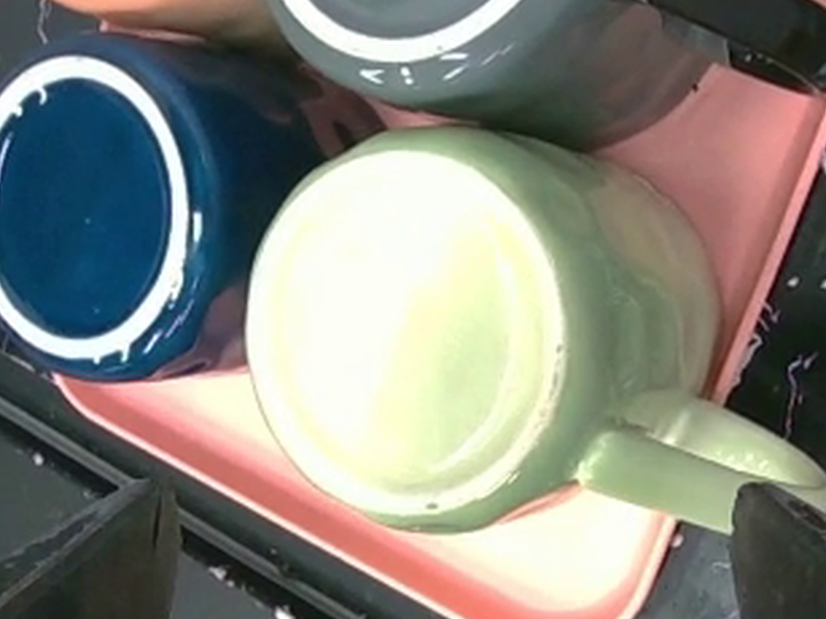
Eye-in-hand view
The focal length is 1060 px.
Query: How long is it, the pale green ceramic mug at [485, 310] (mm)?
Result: 109
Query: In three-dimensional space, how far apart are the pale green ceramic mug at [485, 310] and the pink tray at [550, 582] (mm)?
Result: 122
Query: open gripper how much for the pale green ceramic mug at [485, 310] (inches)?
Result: 2.8
